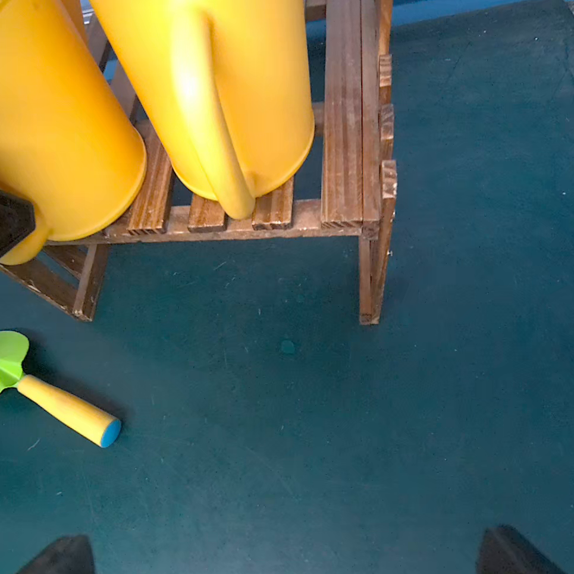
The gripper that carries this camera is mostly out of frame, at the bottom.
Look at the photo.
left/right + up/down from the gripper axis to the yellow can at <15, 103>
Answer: It needs 11.5 centimetres to the left and 9.6 centimetres up.
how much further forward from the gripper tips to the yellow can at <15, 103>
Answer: Approximately 14.2 centimetres.
